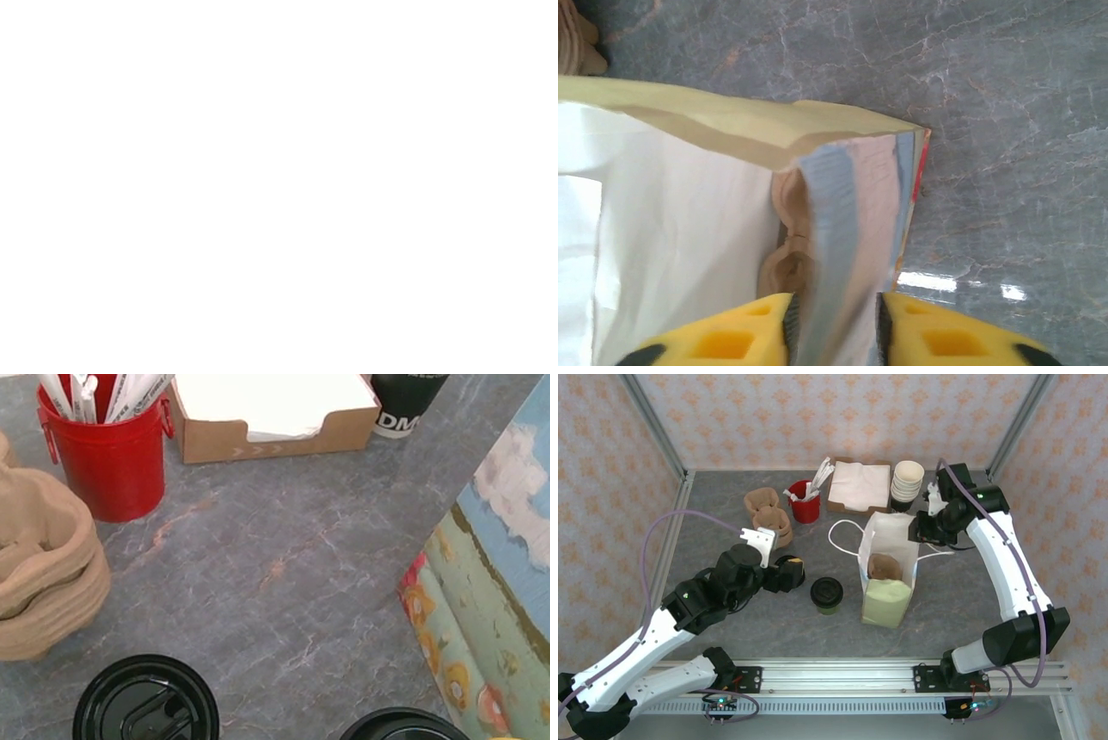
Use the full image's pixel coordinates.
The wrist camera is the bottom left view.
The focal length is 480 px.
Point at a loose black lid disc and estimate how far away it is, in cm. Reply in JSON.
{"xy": [145, 730], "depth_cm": 30.8}
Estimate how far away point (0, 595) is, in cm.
26.9
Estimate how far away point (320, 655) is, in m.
0.397
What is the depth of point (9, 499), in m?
0.335
